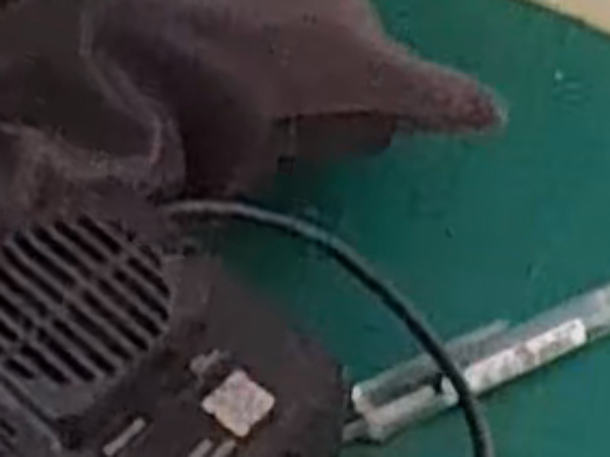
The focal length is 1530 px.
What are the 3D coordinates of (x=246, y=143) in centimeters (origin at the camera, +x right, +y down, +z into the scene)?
(-1.3, -1.9, 34.7)

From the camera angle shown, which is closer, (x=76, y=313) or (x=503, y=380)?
(x=76, y=313)

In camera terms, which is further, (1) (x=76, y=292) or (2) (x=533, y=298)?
(2) (x=533, y=298)

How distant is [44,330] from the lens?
29.2 centimetres

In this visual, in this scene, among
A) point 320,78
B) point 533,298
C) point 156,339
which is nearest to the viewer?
point 156,339

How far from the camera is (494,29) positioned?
17.00 inches

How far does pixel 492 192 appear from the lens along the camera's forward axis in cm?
39.9

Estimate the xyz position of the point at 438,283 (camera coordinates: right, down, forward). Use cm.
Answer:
(3.3, 1.4, 38.5)

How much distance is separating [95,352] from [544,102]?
0.173m

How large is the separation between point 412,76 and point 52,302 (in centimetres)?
10.6

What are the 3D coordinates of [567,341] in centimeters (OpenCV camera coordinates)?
(6.3, 2.7, 37.5)

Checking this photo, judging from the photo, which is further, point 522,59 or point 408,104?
point 522,59

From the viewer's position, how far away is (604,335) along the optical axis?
378mm

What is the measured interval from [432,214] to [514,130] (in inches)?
1.44

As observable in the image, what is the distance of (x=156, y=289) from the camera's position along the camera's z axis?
29.8cm

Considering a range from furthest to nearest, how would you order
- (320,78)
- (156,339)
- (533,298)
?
(533,298), (320,78), (156,339)

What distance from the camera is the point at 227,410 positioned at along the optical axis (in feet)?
0.978

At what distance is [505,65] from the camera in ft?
1.384

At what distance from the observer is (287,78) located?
1.138 ft

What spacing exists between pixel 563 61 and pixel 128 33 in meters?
0.139

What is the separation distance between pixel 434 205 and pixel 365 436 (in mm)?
65

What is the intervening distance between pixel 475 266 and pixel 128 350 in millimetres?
125

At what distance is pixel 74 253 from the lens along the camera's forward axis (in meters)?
0.302
